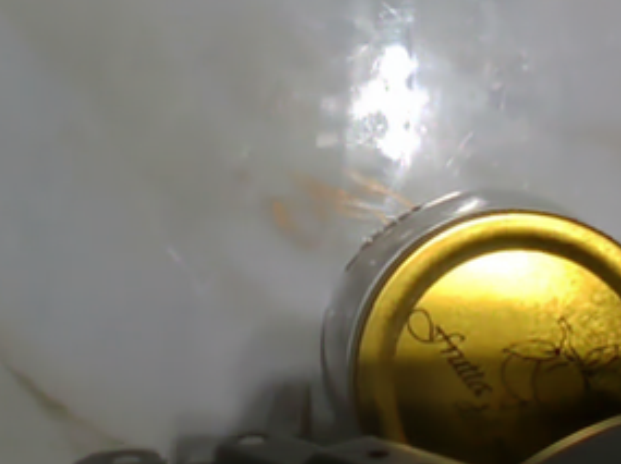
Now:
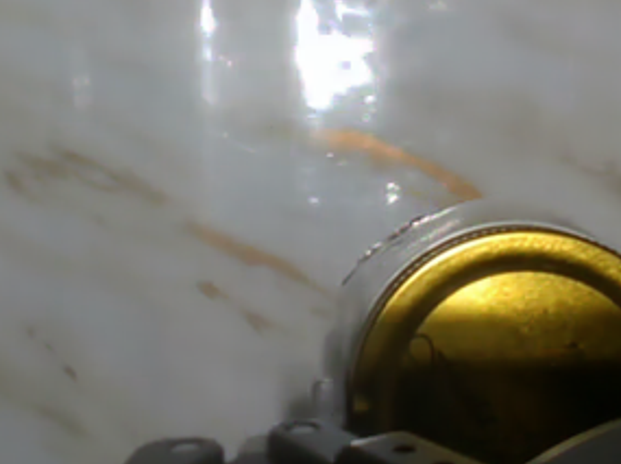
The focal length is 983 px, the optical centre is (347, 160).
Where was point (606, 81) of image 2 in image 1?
out of view
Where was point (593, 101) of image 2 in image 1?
out of view
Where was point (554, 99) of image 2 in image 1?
out of view
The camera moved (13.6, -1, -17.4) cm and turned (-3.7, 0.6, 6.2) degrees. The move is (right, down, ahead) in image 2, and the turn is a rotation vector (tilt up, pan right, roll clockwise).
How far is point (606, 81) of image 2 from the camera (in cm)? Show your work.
Match in image 1: out of view, so can't triangulate
Depth ~ 47.1 cm
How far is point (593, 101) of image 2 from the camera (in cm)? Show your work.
Match in image 1: out of view, so can't triangulate
Depth ~ 47.1 cm
